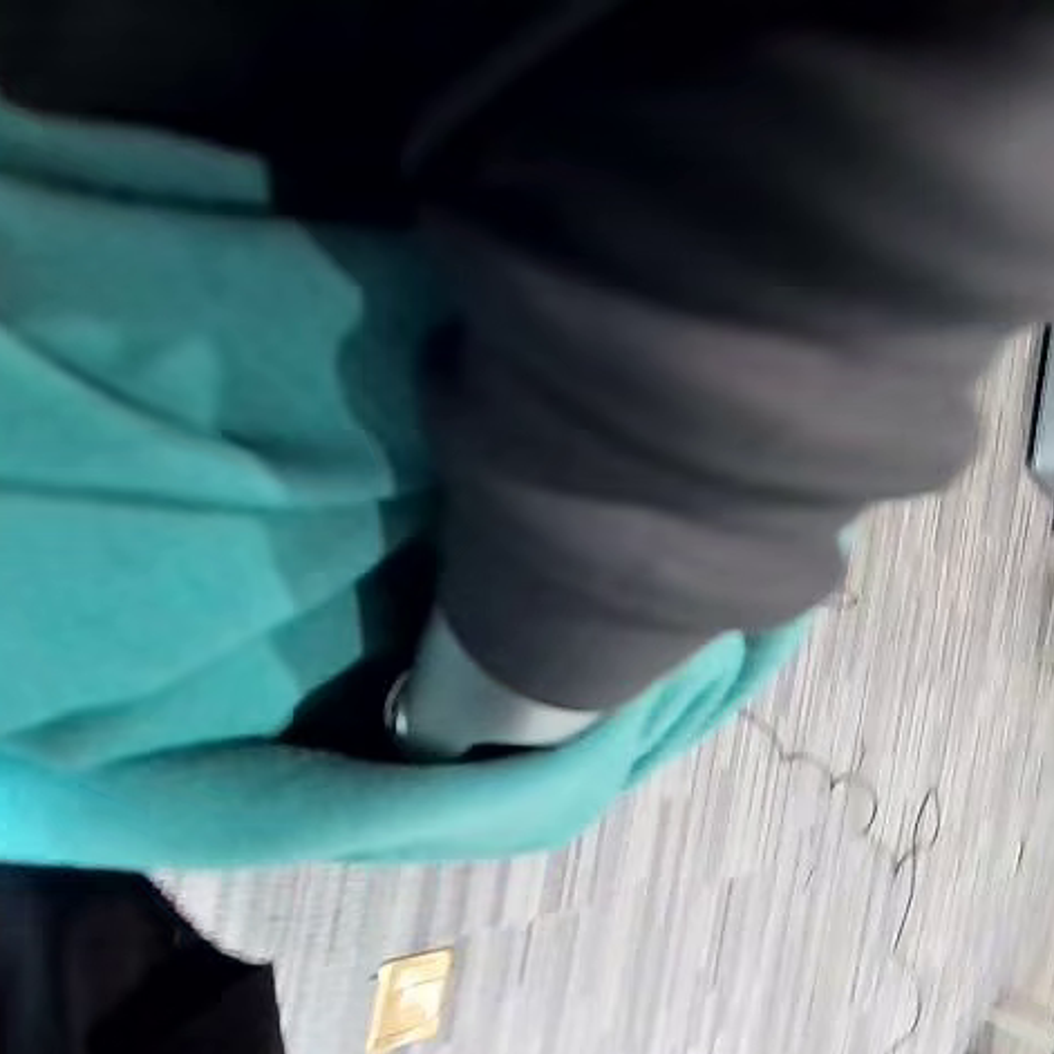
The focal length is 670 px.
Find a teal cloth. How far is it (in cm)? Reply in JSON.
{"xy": [74, 453], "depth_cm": 7.2}
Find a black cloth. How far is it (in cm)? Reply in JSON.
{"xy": [746, 233], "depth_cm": 5.4}
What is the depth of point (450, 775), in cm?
8.3
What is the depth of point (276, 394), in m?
0.08
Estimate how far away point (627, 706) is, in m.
0.08
